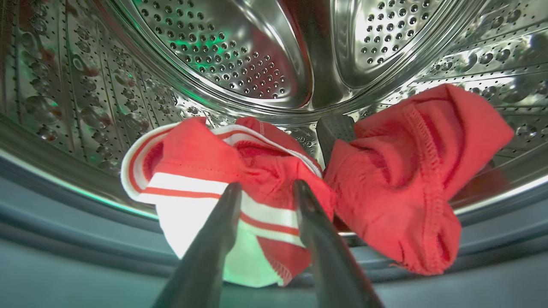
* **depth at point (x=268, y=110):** 34.9 cm
